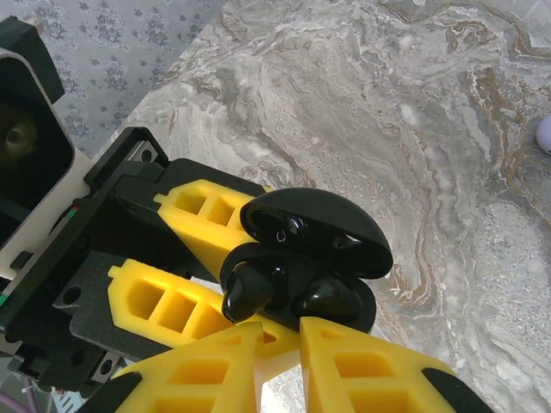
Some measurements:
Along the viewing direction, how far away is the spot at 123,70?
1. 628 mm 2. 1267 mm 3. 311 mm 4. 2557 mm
1
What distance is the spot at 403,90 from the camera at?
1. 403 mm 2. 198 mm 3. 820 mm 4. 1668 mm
1
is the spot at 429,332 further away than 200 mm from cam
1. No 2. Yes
2
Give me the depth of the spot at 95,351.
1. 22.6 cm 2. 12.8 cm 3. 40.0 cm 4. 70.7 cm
2
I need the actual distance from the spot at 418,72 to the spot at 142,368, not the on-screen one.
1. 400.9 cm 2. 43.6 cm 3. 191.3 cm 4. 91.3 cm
2
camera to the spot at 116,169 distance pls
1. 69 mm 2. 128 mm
2
